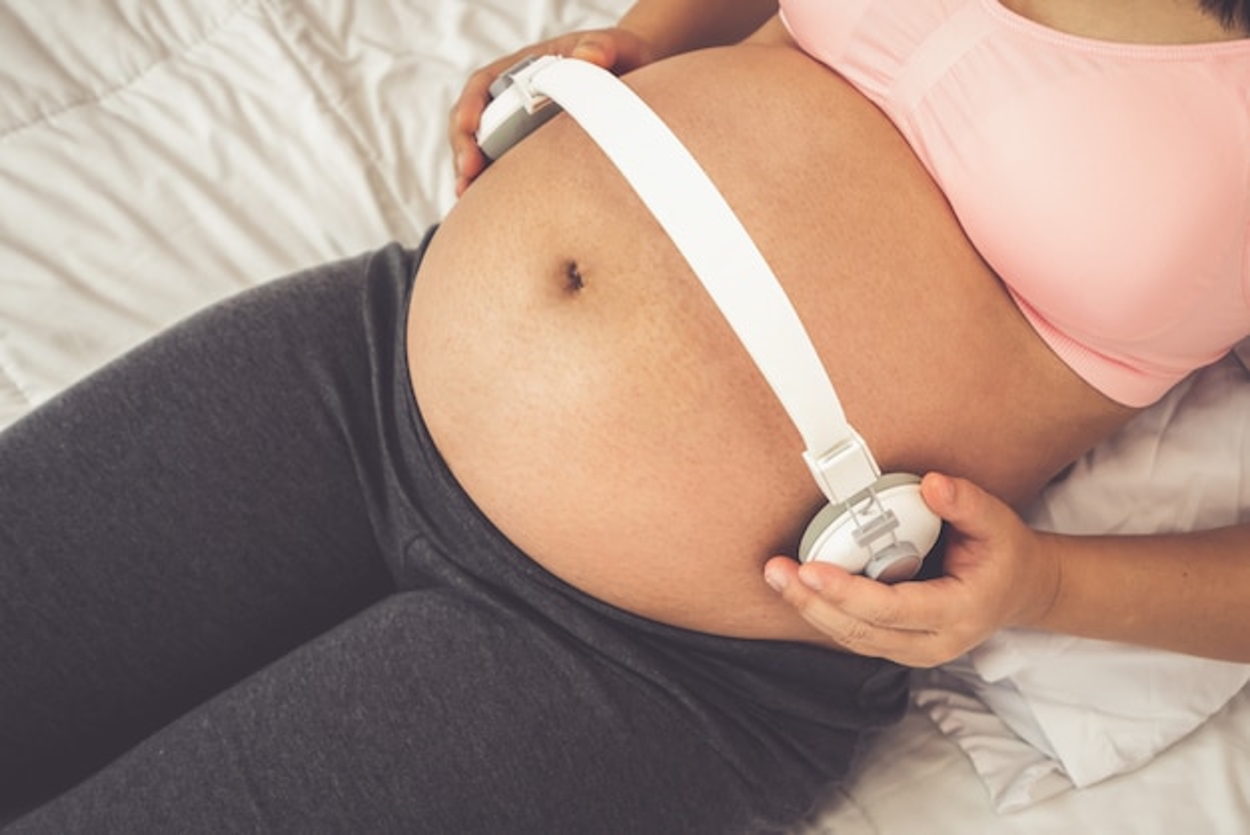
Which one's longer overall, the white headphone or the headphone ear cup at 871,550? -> The white headphone.
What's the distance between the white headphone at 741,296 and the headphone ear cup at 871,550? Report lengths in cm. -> 16.2 centimeters.
